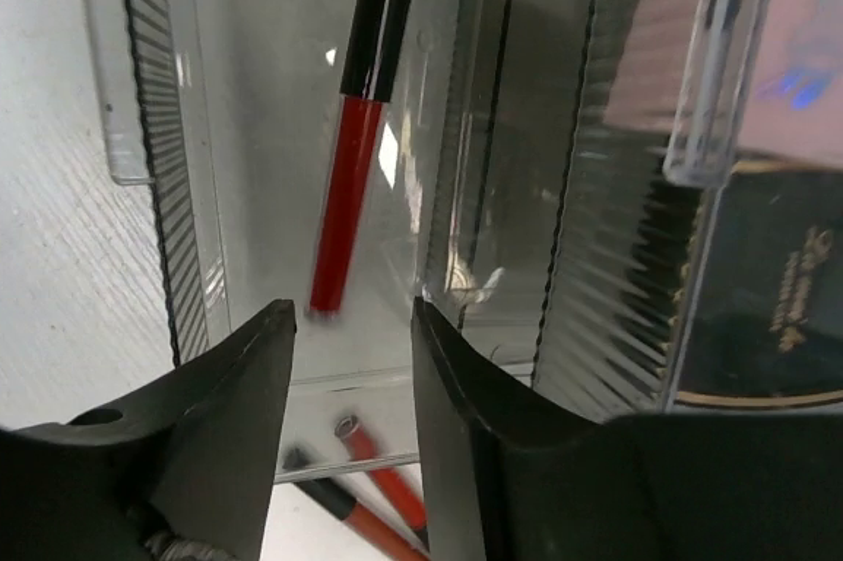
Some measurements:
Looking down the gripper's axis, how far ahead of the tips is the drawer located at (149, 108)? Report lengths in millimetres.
Approx. 28 millimeters
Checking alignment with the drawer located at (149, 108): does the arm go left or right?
Left
